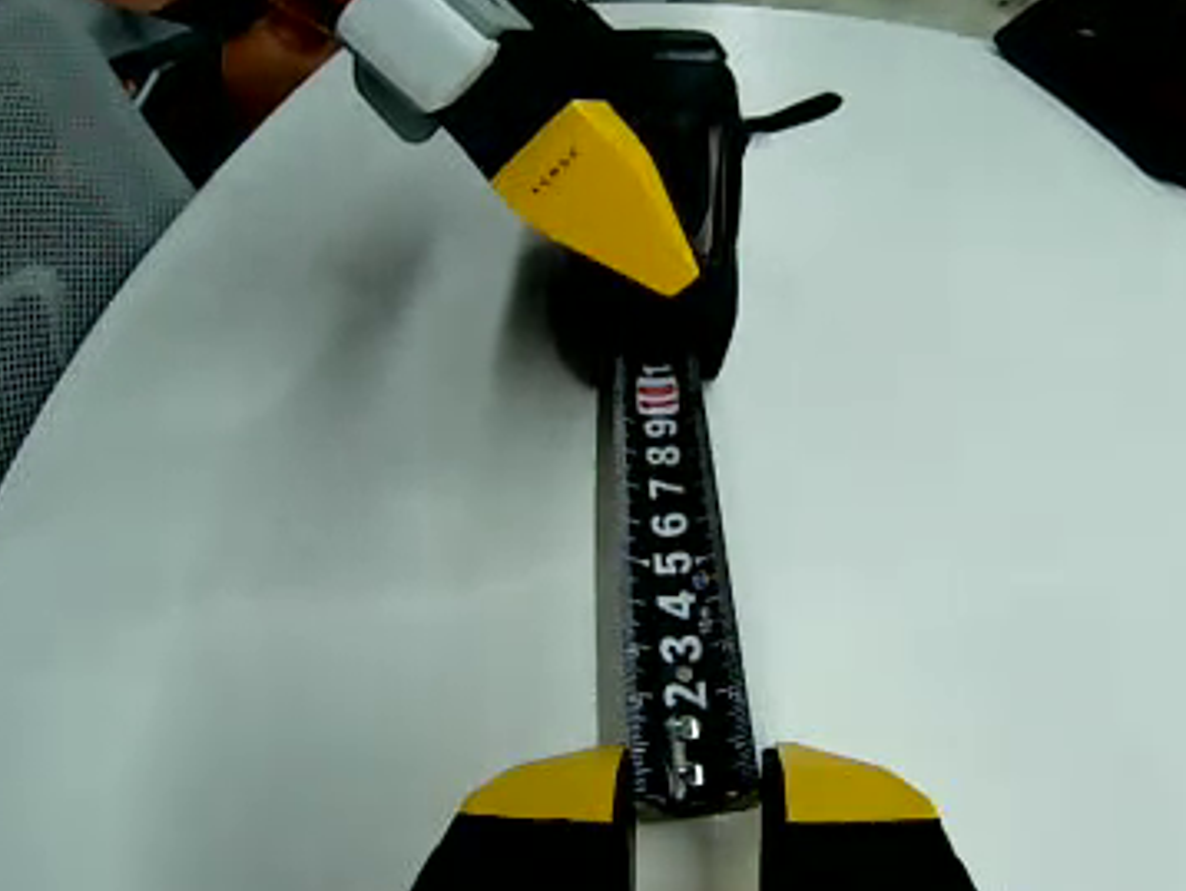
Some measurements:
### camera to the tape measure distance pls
The depth is 11.6cm.

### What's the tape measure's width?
roughly 2.1cm

